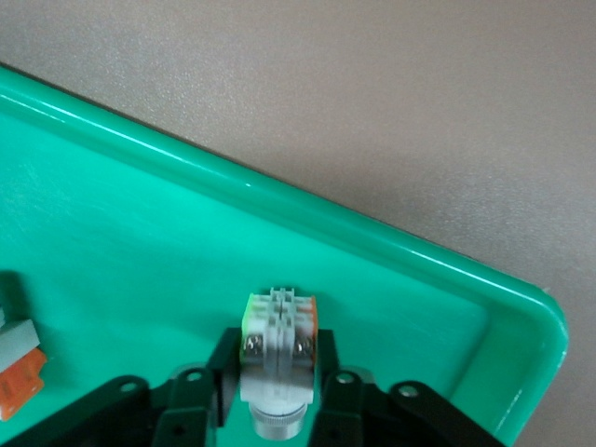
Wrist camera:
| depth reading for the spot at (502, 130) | 163 millimetres |
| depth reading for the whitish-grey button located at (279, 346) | 136 millimetres |
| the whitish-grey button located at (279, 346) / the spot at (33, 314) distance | 131 millimetres |
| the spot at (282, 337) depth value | 137 millimetres |
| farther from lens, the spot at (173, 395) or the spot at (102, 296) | The spot at (102, 296) |
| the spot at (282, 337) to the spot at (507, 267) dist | 118 millimetres |
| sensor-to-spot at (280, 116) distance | 160 millimetres |
